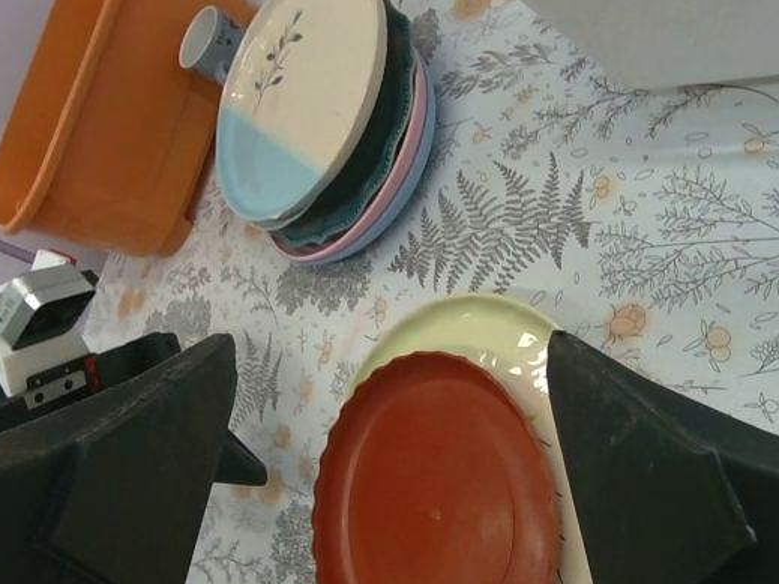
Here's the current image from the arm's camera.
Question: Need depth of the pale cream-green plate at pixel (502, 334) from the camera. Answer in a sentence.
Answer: The distance from the camera to the pale cream-green plate at pixel (502, 334) is 323 mm.

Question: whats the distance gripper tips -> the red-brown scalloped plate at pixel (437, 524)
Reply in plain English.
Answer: Straight-line range from the fingertips to the red-brown scalloped plate at pixel (437, 524): 205 mm.

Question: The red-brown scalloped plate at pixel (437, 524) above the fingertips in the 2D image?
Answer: No.

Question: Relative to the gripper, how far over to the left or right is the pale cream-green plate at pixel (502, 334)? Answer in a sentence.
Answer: To line the gripper up with the pale cream-green plate at pixel (502, 334), it needs to move 59 mm to the right.

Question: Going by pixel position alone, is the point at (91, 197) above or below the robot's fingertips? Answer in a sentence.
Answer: The point at (91, 197) appears above the robot's fingertips in the image.

